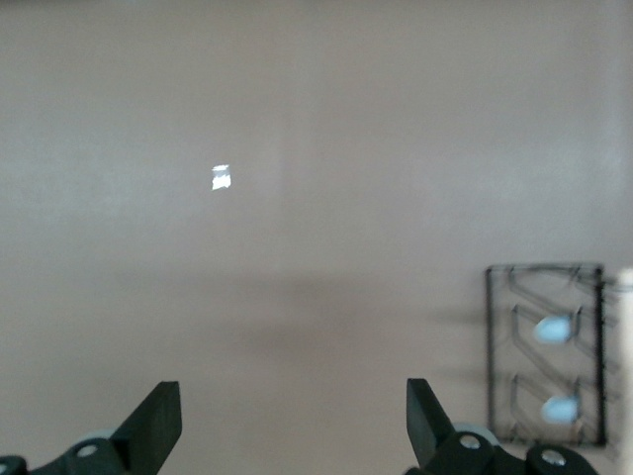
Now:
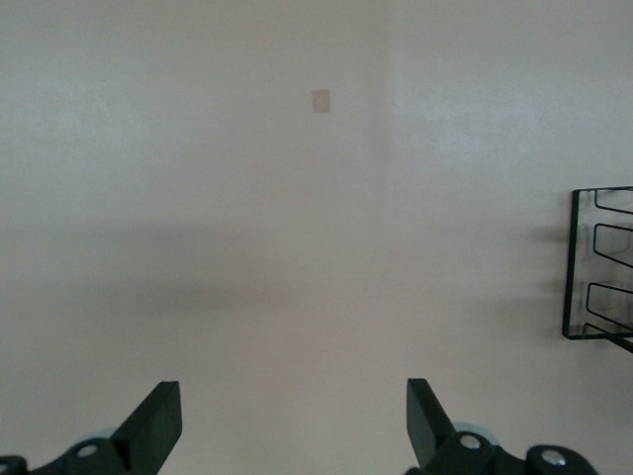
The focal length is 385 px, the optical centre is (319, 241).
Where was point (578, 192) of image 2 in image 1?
[491, 271]
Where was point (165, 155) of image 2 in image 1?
[92, 224]
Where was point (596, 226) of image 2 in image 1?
[515, 308]
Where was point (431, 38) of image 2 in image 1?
[325, 115]
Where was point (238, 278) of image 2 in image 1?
[149, 341]
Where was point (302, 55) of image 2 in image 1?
[207, 135]
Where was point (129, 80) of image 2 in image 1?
[67, 160]
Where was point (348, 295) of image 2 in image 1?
[250, 366]
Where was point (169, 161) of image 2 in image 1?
[95, 229]
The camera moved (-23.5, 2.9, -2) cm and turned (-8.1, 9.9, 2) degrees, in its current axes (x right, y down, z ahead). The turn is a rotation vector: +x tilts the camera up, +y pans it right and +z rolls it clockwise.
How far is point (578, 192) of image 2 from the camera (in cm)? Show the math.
In image 1: (491, 271)
Lens distortion: small
With the camera's turn undone = (491, 271) rotated by (8.1, -9.9, -2) degrees = (416, 212)
Disparity in x = 416 - 578 = -162 px
Pixels from centre = 416 - 319 = 97 px
Depth = (focal length · move right - pixels from centre · move ahead) / disparity = (385 · (-23.5) - 97 · (-2)) / (-162) = (-9047.5 - (-194)) / (-162) = -8853.5 / (-162) = 54.7 cm
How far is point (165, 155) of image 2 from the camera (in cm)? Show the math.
In image 1: (92, 224)
Lens distortion: small
With the camera's turn undone = (92, 224) rotated by (8.1, -9.9, -2) degrees = (-15, 173)
Disparity in x = -15 - 165 = -180 px
Pixels from centre = -15 - 319 = -334 px
Depth = (focal length · move right - pixels from centre · move ahead) / disparity = (385 · (-23.5) - (-334) · (-2)) / (-180) = (-9047.5 - 668) / (-180) = -9715.5 / (-180) = 54.0 cm
